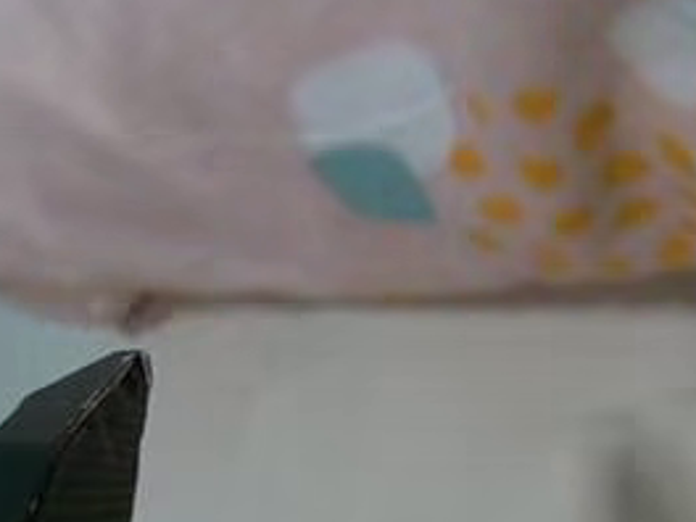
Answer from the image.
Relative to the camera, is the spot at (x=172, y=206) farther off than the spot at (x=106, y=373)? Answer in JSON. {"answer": true}
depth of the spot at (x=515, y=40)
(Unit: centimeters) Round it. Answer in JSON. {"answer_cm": 15}
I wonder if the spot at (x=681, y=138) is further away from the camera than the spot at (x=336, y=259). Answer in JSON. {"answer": false}
